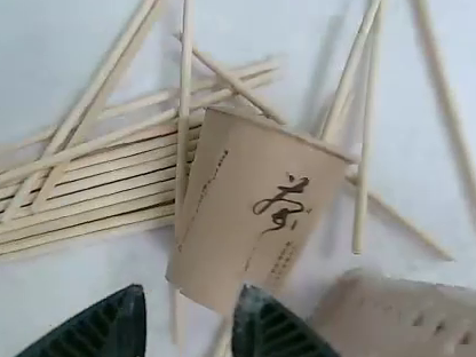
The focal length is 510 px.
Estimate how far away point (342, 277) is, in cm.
27.2
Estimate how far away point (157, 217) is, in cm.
27.7
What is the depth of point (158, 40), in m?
0.28
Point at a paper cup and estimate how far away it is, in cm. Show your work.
Location: (254, 217)
Opposite edges: (206, 307), (282, 129)
Apparent size = sqrt((282 - 206)^2 + (307 - 129)^2) = 194 px
Physical size ≈ 8.1 cm
Depth = focal length * physical size / apparent size = 510 * 8.1 / 194 = 21.3 cm
